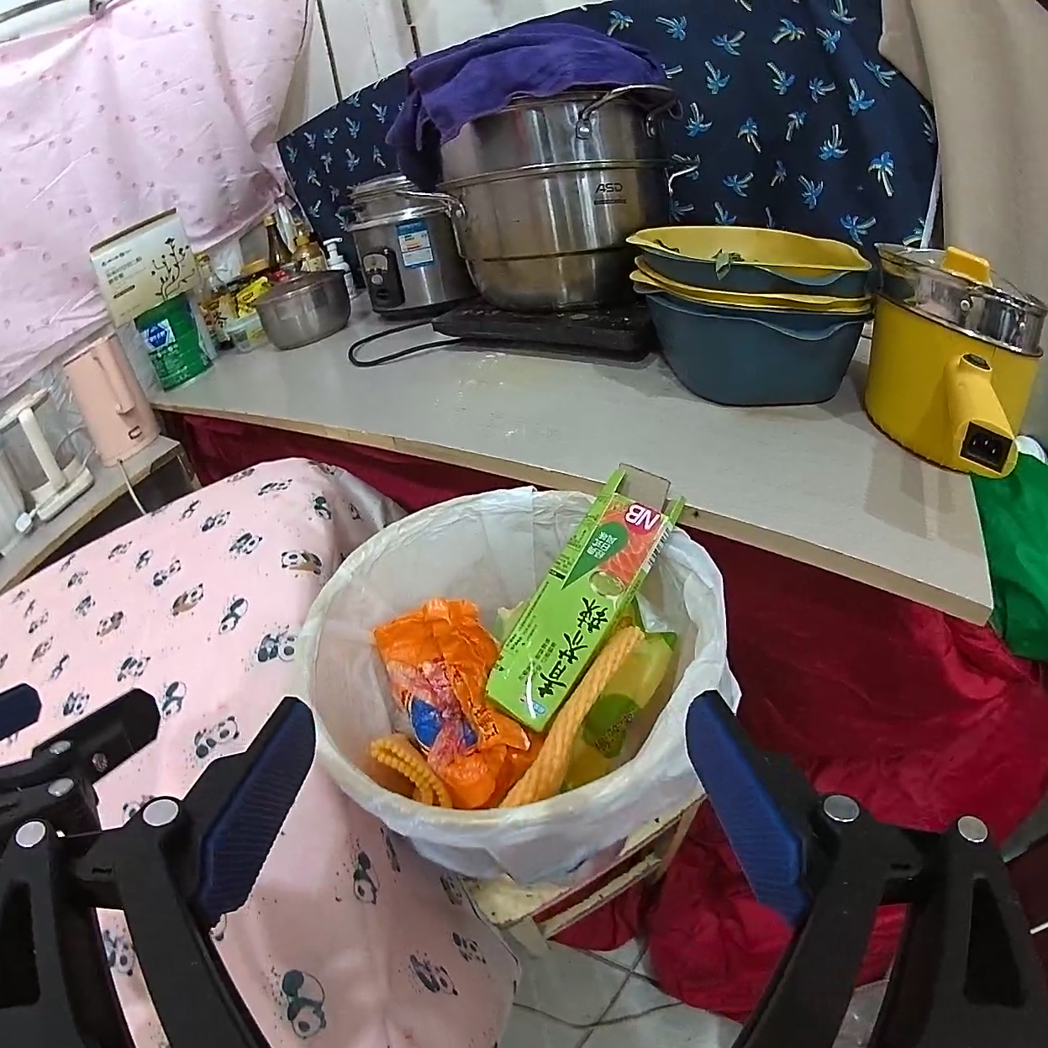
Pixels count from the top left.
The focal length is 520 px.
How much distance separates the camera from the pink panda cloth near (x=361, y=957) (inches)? About 6.9 in.
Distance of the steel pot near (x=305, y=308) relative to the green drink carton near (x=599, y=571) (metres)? About 0.786 m.
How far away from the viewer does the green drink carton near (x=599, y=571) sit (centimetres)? About 30.4 cm.
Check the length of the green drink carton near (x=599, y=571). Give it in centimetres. About 17.1 cm.
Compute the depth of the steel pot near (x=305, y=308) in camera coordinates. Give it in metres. About 0.797 m.
